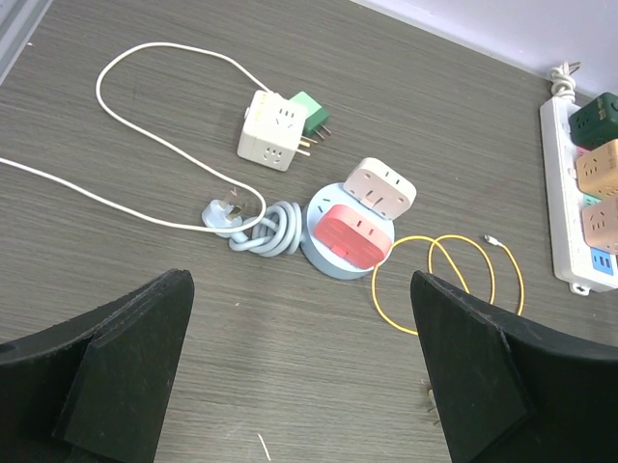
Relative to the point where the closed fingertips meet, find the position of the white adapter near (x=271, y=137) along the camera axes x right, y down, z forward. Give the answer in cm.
(-3.4, -11.3, 22.3)
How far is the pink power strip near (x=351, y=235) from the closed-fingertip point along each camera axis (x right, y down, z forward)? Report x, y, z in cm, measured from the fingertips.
(3.9, -1.6, 18.3)
